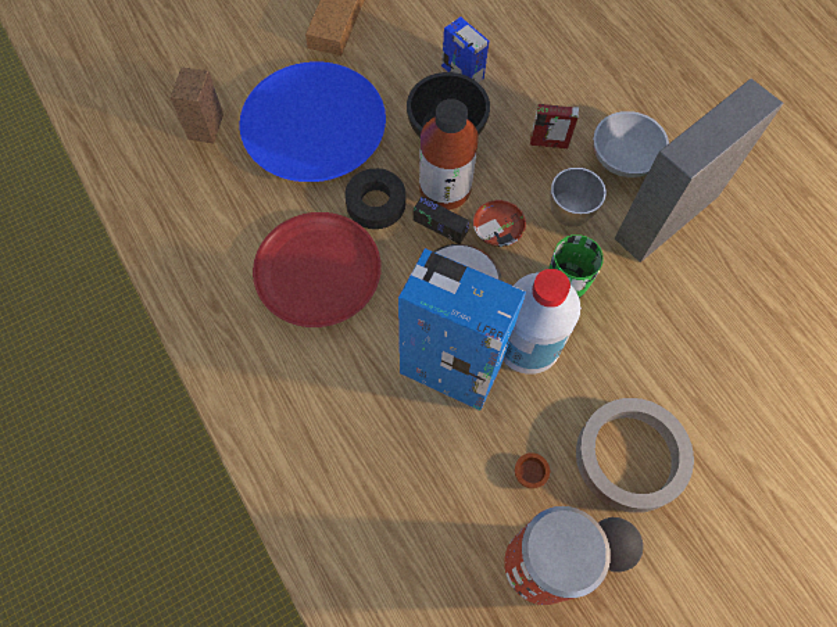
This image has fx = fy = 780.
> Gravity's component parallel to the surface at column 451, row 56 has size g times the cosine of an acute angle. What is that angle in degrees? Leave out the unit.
0
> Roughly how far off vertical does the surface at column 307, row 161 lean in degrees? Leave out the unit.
89
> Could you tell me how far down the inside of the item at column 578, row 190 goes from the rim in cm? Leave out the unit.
3.5
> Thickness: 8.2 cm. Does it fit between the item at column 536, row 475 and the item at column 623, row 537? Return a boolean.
False
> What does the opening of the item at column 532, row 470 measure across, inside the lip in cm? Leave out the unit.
2.4
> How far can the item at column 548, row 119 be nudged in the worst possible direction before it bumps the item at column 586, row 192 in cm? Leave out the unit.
5.0
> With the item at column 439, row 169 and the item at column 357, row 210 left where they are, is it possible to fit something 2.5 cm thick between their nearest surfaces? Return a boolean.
False
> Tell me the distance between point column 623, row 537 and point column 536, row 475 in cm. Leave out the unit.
9.7
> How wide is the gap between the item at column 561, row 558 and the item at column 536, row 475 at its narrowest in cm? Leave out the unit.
3.3
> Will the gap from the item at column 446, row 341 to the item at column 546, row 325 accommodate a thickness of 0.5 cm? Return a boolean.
True
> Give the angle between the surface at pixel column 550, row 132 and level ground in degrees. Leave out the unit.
90
